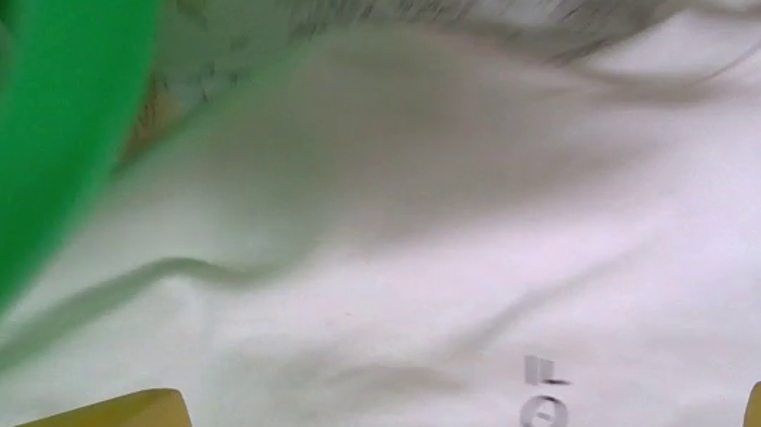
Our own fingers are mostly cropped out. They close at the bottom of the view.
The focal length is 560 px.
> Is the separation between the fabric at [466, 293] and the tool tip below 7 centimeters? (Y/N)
N
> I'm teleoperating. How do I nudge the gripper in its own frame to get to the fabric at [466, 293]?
right by 0.1 centimeters / down by 3.4 centimeters / forward by 8.5 centimeters
